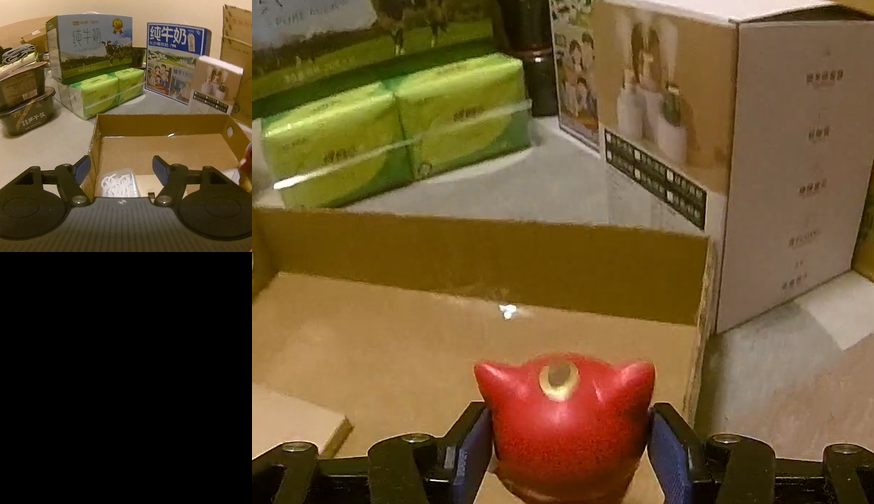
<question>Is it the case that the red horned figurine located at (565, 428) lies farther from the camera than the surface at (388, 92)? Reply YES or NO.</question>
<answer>NO</answer>
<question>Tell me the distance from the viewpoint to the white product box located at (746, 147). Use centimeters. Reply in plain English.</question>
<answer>The estimated depth of the white product box located at (746, 147) from the camera is 25.2 centimeters.</answer>
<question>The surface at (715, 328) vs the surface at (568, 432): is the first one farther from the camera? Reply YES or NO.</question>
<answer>YES</answer>
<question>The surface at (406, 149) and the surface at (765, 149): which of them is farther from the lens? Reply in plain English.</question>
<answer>Between the surface at (406, 149) and the surface at (765, 149), the object deeper in the scene is the surface at (406, 149).</answer>
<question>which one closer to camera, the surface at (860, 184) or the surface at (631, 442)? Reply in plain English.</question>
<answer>Out of the surface at (860, 184) and the surface at (631, 442), closest to the camera is the surface at (631, 442).</answer>
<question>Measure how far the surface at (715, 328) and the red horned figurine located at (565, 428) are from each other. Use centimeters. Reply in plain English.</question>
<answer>Measured in 3D, the distance from the surface at (715, 328) to the red horned figurine located at (565, 428) is 21.2 centimeters.</answer>
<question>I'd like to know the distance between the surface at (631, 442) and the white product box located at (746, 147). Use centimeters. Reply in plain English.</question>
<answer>The distance separating the surface at (631, 442) and the white product box located at (746, 147) is roughly 17.8 centimeters.</answer>
